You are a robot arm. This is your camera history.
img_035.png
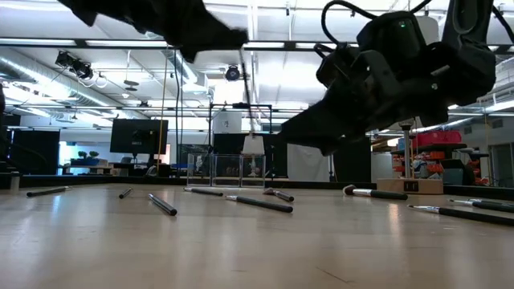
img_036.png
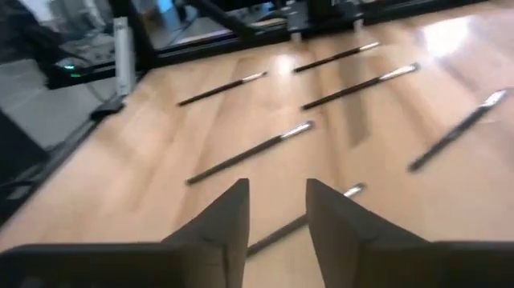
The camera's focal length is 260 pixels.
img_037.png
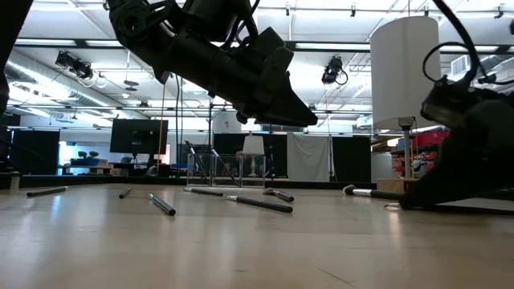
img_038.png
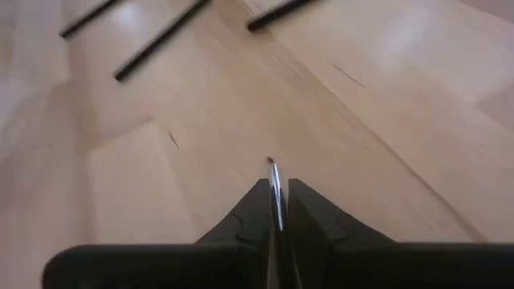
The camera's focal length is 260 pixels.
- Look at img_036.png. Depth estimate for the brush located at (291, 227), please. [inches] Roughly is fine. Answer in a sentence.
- The camera sees the brush located at (291, 227) at a depth of 7 inches.
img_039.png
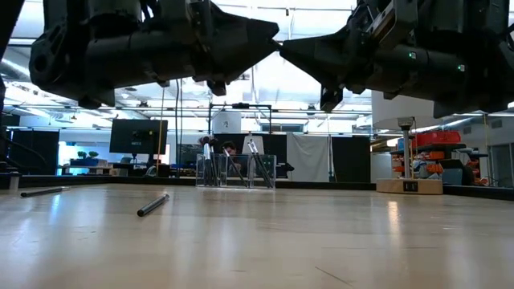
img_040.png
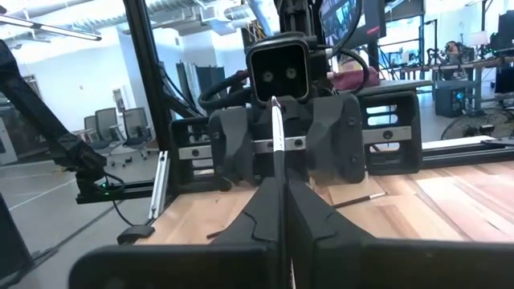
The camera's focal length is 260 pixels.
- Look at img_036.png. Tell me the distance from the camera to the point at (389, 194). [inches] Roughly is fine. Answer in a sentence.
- The photo places the point at (389, 194) at a depth of 7 inches.
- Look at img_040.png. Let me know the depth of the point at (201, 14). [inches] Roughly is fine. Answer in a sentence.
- The estimated depth of the point at (201, 14) from the camera is 188 inches.
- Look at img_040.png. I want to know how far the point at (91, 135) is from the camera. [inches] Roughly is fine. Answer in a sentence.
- The point at (91, 135) appears at a camera distance of 172 inches.
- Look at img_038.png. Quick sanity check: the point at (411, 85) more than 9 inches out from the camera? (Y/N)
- N
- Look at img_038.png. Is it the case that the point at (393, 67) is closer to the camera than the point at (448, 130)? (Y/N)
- N
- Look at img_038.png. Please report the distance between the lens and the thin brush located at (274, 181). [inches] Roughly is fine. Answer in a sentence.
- Relative to the camera, the thin brush located at (274, 181) sits at a depth of 4 inches.
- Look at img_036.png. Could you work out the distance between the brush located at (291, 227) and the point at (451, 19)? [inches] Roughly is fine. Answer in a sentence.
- Between the brush located at (291, 227) and the point at (451, 19), the distance is 17 inches.
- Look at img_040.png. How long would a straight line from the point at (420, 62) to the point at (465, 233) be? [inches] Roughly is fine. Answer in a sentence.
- As the crow flies, the point at (420, 62) to the point at (465, 233) is 204 inches.
